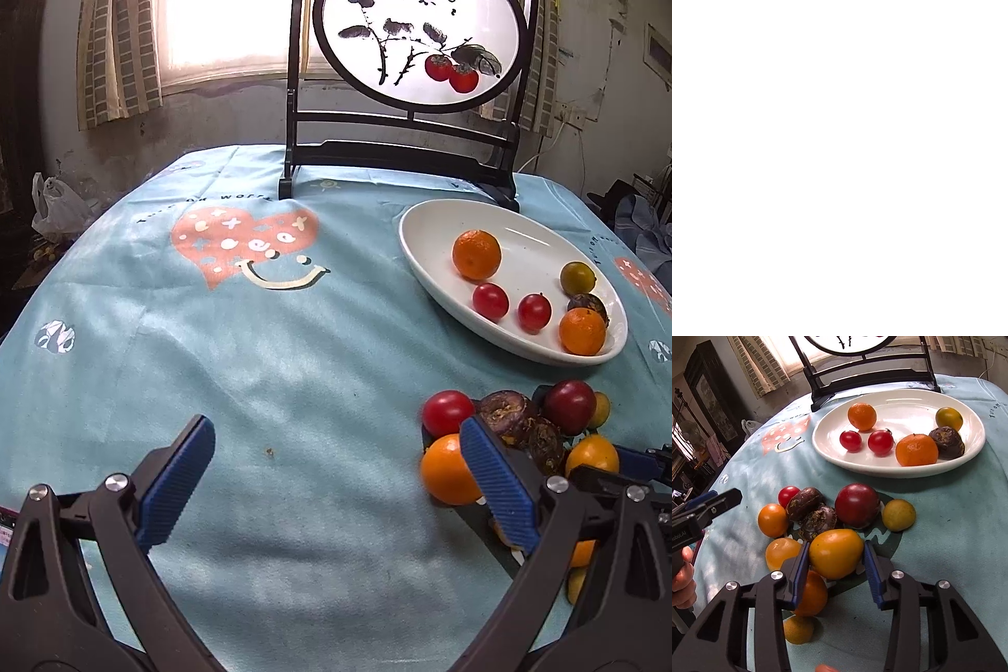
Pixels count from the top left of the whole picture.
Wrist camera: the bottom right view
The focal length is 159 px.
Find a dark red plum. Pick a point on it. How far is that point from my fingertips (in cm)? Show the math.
Where the fingertips would meet: at (839, 548), depth ≈ 12.9 cm
Dark red plum: at (856, 504), depth ≈ 12.4 cm
Forward = object depth - fingertip depth = 12.4 - 12.9 = -0.5 cm
Right of the fingertips ≈ 1.4 cm
Down from the fingertips ≈ -3.7 cm
Straight-line distance = √(forward² + right² + down²) = √((-0.5)² + 1.4² + (-3.7)²) = 4.0 cm
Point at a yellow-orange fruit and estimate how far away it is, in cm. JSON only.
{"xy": [836, 553], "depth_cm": 10.4}
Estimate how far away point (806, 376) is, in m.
0.350
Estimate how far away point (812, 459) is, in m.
0.238
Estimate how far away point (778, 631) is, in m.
0.043
